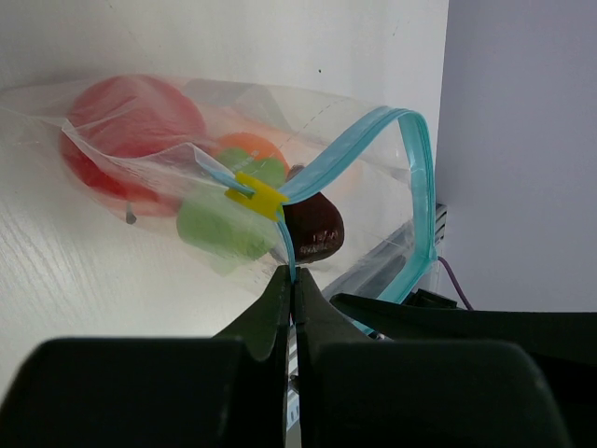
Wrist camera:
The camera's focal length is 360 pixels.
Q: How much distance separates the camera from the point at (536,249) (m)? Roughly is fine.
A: 0.70 m.
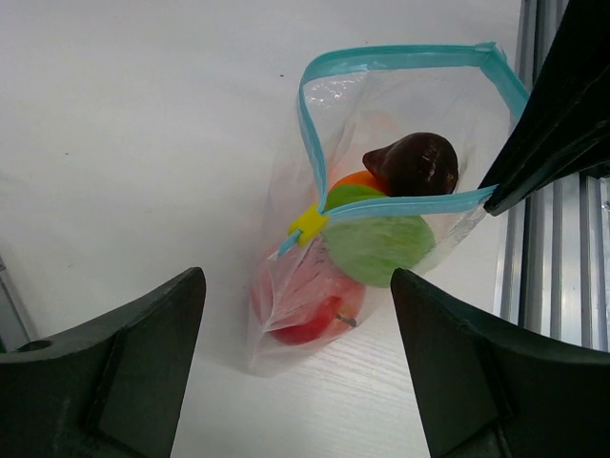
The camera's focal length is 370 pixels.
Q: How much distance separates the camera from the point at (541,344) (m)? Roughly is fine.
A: 0.08 m.
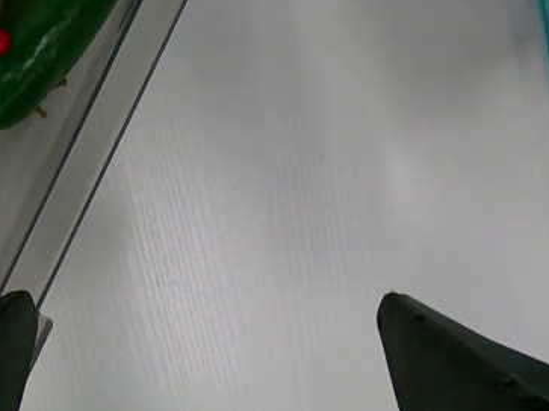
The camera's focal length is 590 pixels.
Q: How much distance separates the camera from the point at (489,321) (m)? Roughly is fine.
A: 0.40 m.
